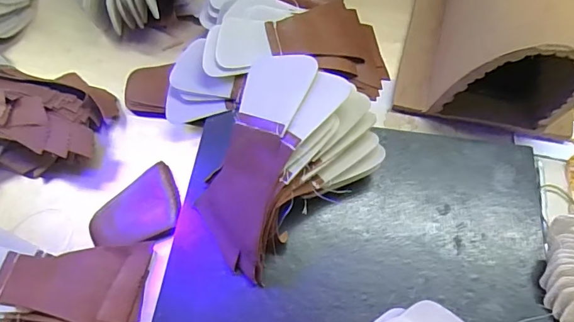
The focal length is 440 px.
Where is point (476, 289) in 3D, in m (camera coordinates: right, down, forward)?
(0.150, 0.101, 0.348)

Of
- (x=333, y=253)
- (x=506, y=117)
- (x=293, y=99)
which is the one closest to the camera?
(x=293, y=99)

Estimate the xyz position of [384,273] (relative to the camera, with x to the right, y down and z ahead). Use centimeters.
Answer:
(7.9, 9.1, 35.6)

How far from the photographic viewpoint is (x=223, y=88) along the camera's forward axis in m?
0.404

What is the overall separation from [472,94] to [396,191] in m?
0.139

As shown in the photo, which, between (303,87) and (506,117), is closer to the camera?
(303,87)

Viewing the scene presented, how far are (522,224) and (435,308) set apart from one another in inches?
4.28

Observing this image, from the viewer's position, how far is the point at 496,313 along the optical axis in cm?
34.0

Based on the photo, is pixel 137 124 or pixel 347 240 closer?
pixel 347 240

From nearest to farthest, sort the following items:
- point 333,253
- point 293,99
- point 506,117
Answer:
point 293,99, point 333,253, point 506,117

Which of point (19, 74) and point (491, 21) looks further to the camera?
point (19, 74)

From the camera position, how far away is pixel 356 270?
0.358 m

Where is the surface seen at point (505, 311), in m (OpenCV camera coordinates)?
(0.168, 0.116, 0.340)

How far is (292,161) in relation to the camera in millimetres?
328

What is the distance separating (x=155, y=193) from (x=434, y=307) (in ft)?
0.837

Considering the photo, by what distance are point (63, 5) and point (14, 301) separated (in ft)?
1.097

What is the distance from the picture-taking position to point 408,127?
43.0 centimetres

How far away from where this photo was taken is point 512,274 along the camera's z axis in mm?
351

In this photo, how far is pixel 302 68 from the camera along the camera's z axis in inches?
13.04

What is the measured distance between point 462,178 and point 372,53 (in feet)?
0.524

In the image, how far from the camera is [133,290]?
364 mm

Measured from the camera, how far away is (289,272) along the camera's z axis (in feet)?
1.163

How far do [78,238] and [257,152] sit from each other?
0.188m
